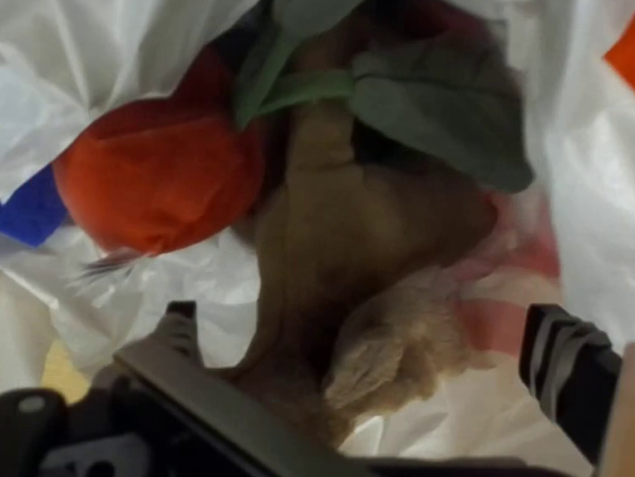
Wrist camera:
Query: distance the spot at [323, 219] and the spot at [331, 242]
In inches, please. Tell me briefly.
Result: Estimated: 0.4 inches.
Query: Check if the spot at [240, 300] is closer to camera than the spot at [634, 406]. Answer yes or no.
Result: no
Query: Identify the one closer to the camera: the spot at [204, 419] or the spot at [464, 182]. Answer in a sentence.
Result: Pretty sure it's the spot at [204, 419].
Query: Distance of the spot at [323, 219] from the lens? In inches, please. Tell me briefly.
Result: Close to 9.0 inches.
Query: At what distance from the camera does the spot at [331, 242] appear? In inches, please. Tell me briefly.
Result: About 9.1 inches.
